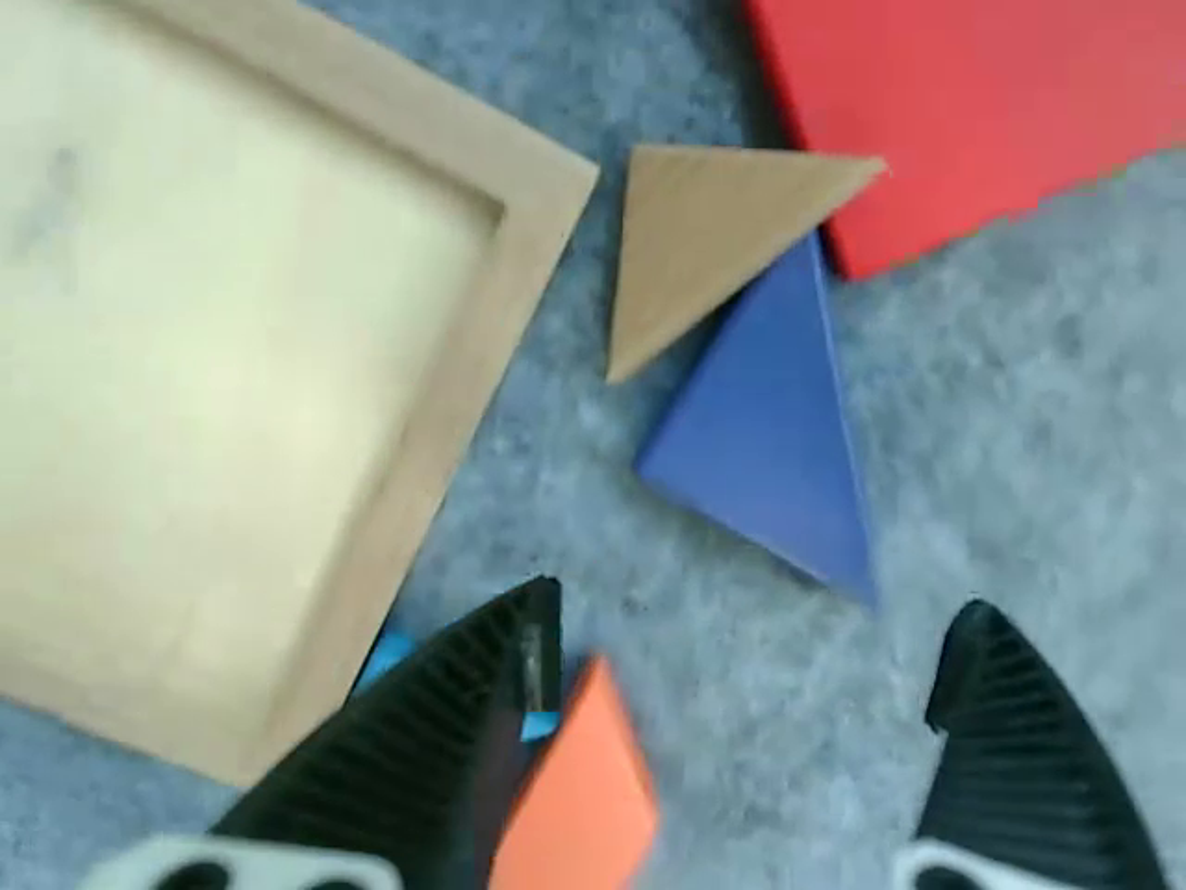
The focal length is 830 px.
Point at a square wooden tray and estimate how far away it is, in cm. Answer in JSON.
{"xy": [282, 249], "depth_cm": 12.4}
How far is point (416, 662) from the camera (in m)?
0.10
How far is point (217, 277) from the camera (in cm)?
12.6
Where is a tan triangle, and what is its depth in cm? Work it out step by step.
Pixel: (714, 214)
Endpoints: (643, 145), (751, 277)
Apparent size = √((751 − 643)² + (277 − 145)²) = 171 px
Actual size ≈ 2.4 cm
Distance from the camera = focal length × actual size ÷ apparent size = 830 × 2.4 ÷ 171 = 11.6 cm
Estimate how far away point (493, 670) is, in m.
0.10
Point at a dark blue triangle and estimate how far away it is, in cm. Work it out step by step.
Pixel: (751, 445)
Endpoints: (639, 456), (844, 420)
Apparent size = √((844 − 639)² + (456 − 420)²) = 208 px
Actual size ≈ 3.1 cm
Distance from the camera = focal length × actual size ÷ apparent size = 830 × 3.1 ÷ 208 = 12.4 cm
